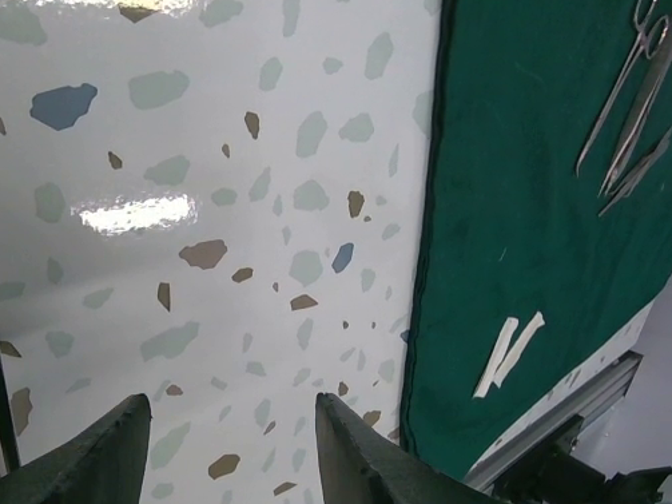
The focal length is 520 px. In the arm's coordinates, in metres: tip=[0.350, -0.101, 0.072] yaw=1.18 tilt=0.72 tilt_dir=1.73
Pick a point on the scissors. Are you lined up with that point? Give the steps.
Scissors: at (644, 47)
Going straight down, the gripper lands at: (139, 317)
Offset right in the picture ≈ 0.389 m
Offset up in the picture ≈ 0.089 m
Picture right, in the arm's axes = (cos(yaw), sin(yaw)) = (cos(1.18), sin(1.18)) = (0.381, 0.925)
Picture up, in the arm's axes = (-sin(yaw), cos(yaw)) = (-0.925, 0.381)
Move = offset right × picture right + offset up × picture up = 0.389 × (0.381, 0.925) + 0.089 × (-0.925, 0.381) = (0.066, 0.394) m
Target = tip + move = (0.350, -0.101) + (0.066, 0.394) = (0.416, 0.293) m
Length of the move = √(0.066² + 0.394²) = 0.399 m
Lined up (within 0.02 m)? 0.399 ≥ 0.02, so no
